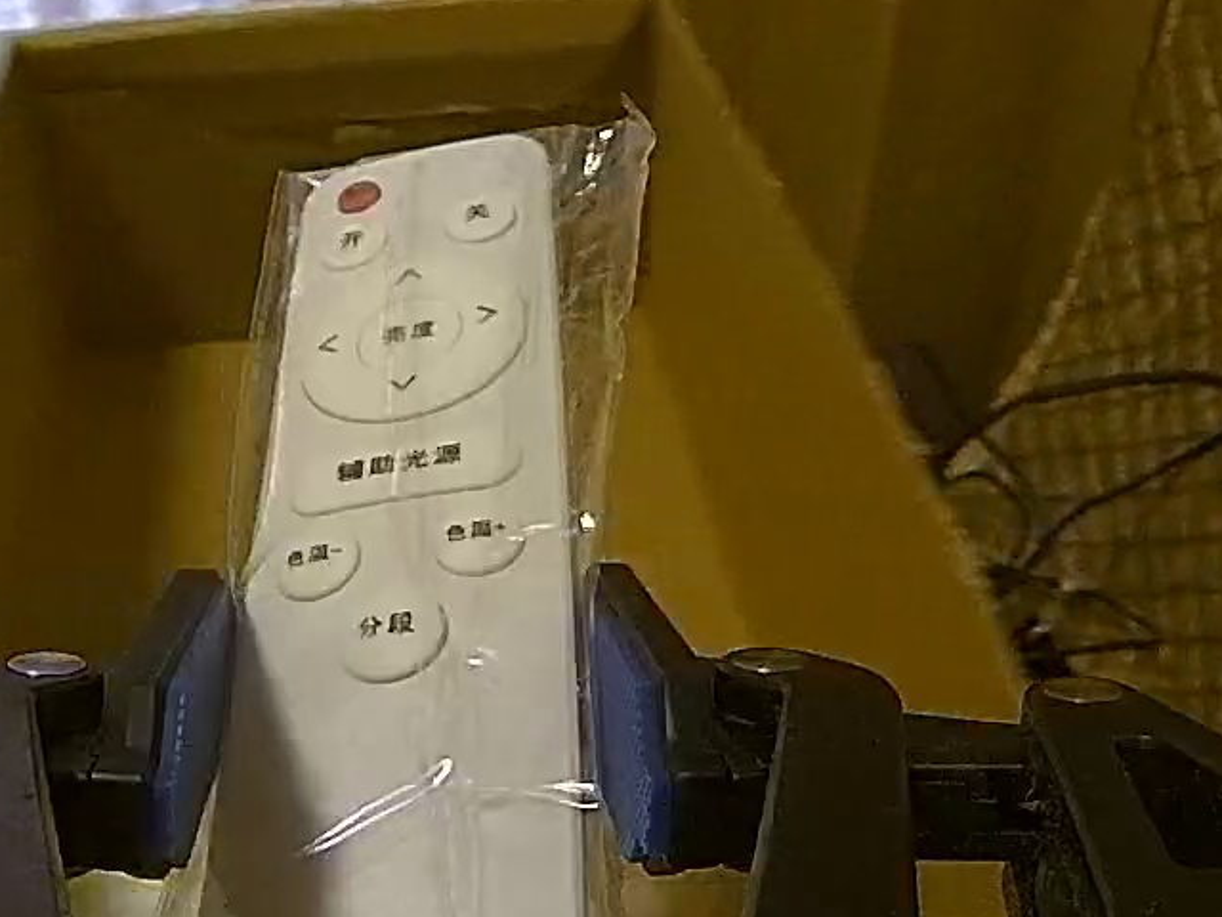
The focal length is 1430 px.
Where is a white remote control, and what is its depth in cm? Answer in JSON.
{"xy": [401, 837], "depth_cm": 12.0}
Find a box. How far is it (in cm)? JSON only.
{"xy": [157, 121], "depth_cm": 46.3}
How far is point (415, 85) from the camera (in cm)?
46.2
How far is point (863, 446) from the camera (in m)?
0.297
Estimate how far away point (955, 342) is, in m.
0.979
